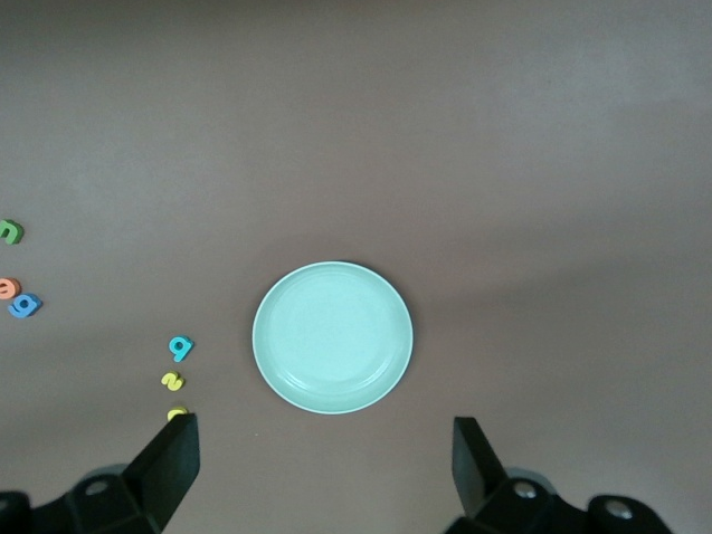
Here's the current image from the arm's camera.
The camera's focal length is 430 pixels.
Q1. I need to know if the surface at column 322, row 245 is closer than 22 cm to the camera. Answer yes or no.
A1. No

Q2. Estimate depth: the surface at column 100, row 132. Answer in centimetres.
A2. ~51.0 cm

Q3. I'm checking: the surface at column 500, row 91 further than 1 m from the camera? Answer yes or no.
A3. No

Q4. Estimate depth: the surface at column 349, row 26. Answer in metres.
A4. ~0.496 m

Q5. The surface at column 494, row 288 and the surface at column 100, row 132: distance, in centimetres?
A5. ~51.7 cm

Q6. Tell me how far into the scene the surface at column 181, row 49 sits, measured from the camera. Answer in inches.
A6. ~19.6 in

